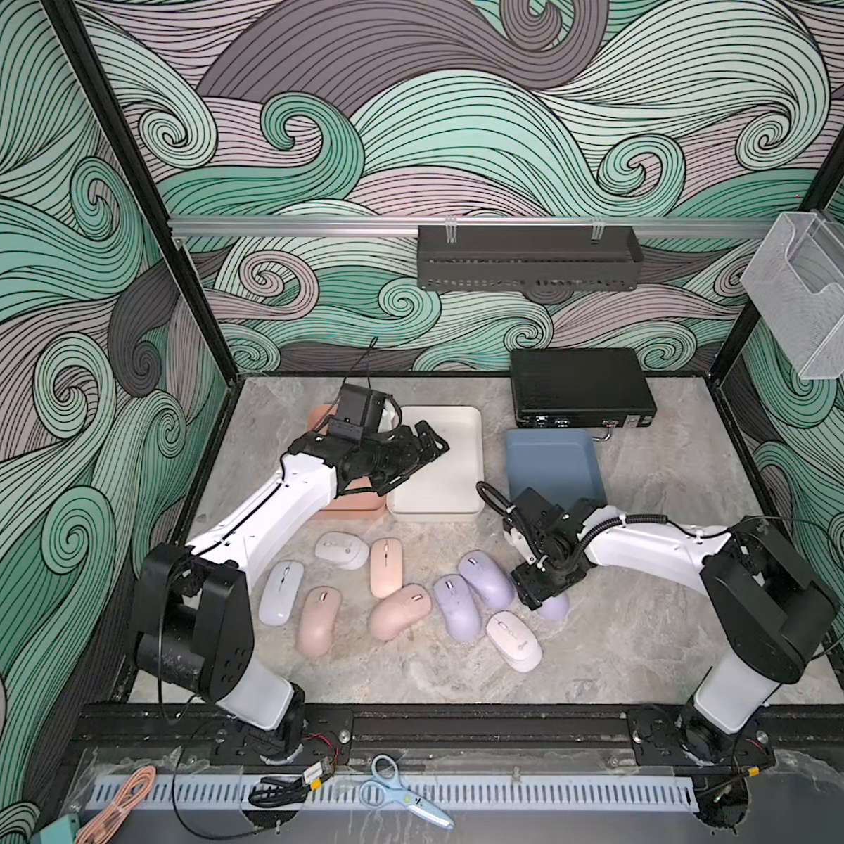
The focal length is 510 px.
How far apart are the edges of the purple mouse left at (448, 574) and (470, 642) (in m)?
0.114
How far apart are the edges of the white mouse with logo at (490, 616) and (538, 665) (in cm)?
10.2
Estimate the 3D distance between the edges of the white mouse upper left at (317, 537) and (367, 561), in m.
0.109
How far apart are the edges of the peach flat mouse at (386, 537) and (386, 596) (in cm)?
10.2
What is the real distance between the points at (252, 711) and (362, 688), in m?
0.254
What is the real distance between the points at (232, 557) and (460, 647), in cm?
49.7
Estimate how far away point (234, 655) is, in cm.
46.1
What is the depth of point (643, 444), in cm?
110.0
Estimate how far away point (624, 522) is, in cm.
59.5
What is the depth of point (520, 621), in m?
0.846
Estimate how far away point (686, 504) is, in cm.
101.3
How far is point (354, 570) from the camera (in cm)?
91.1
